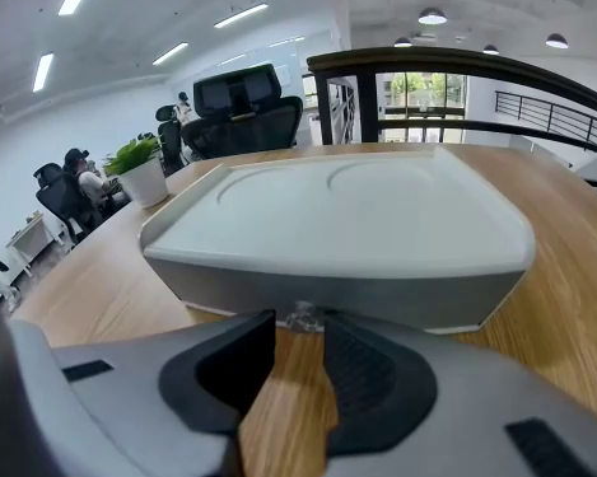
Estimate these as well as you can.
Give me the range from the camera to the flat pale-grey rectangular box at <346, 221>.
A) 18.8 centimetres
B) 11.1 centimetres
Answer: B) 11.1 centimetres
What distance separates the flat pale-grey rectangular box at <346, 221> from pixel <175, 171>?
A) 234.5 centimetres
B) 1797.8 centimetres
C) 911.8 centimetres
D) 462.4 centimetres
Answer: A) 234.5 centimetres
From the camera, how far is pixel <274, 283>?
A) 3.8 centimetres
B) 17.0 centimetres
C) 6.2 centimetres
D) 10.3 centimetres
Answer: D) 10.3 centimetres
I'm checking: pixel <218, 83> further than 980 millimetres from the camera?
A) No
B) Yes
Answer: A) No
